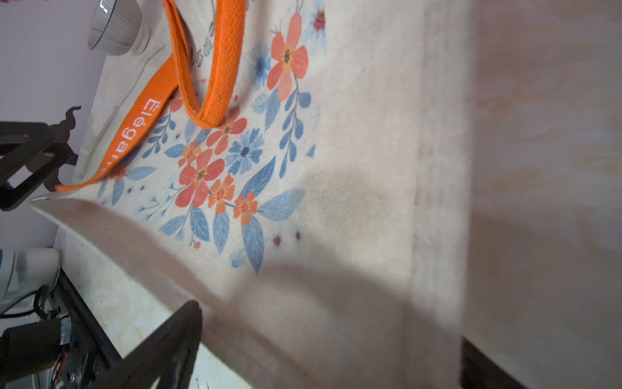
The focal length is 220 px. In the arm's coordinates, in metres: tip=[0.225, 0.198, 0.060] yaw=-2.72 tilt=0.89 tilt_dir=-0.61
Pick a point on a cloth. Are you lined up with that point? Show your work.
Cloth: at (292, 215)
Going straight down, the gripper lands at: (347, 293)
Error right in the image ≈ -0.014 m
Error up in the image ≈ 0.041 m
Image right, in the arm's axes = (cos(yaw), sin(yaw)) = (cos(-2.72), sin(-2.72)) = (-0.912, -0.409)
Image up, in the arm's axes = (-sin(yaw), cos(yaw)) = (0.409, -0.912)
Move = error right × image right + error up × image up = -0.014 × (-0.912, -0.409) + 0.041 × (0.409, -0.912) = (0.030, -0.032) m
New position = tip + move = (0.225, 0.198) + (0.030, -0.032) = (0.255, 0.166) m
Length of the move = √(0.030² + (-0.032)²) = 0.044 m
Lined up (within 0.02 m)? 0.044 ≥ 0.02, so no
